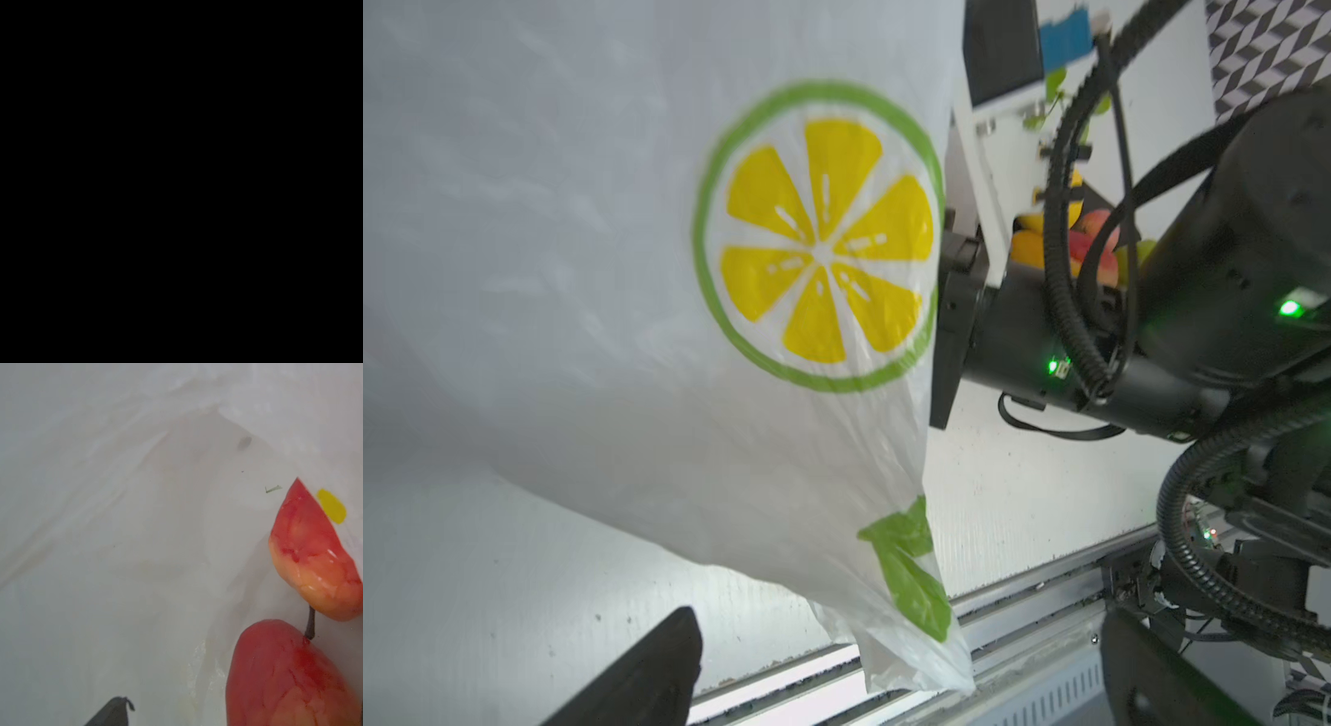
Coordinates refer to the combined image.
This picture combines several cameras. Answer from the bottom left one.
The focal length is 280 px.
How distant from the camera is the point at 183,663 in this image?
0.582 ft

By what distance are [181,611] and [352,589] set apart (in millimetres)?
113

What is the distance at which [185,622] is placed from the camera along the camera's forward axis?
0.186 meters

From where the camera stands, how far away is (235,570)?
0.171 m

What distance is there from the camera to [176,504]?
0.225 meters

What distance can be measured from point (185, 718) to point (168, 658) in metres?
0.034

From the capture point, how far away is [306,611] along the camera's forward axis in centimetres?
13.4

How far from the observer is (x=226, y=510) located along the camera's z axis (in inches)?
7.51

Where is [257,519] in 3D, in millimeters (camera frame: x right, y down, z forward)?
(49, -15, 172)

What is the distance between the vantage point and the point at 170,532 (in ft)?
0.717

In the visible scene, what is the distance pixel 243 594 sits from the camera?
6.40 inches

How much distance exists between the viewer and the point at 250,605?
157 millimetres

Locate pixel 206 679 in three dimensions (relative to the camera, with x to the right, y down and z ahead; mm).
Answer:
(16, 73, 163)

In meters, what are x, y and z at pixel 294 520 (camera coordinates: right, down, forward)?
(0.048, -0.010, 0.113)

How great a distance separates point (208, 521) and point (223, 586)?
48mm
